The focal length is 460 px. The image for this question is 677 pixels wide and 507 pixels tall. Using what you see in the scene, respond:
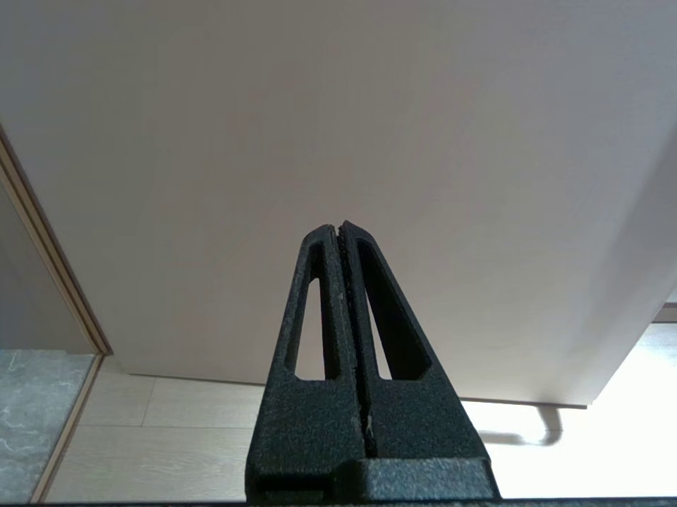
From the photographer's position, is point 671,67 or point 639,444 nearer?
point 671,67

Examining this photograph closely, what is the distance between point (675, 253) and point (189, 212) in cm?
67.3

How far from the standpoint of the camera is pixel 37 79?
0.53m

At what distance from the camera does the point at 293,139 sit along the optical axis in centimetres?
57.0

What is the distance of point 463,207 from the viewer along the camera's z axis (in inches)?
24.63

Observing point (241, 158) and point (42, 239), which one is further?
point (42, 239)

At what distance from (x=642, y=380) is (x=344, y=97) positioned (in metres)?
0.86

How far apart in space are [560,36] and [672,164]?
0.22 meters

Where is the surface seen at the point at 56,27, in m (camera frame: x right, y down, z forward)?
(-0.319, -0.256, 0.492)

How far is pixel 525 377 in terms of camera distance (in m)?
0.86

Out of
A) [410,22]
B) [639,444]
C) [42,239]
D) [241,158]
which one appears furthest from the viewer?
[639,444]

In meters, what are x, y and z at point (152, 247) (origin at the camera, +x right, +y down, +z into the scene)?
(-0.292, -0.009, 0.694)

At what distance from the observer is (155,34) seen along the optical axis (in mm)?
494

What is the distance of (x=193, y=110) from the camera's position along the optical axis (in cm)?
54.9

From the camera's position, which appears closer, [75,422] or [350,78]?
[350,78]

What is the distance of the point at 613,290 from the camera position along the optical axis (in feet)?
2.35

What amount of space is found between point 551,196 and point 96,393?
2.916 ft

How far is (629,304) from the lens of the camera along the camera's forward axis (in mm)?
733

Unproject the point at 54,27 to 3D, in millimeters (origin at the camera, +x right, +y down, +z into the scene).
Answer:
(-321, -256, 492)

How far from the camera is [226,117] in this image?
553 millimetres

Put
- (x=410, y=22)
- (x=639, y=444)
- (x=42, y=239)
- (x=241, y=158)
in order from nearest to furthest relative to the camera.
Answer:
(x=410, y=22) < (x=241, y=158) < (x=42, y=239) < (x=639, y=444)

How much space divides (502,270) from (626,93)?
0.885ft

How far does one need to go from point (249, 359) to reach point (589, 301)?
0.58 m
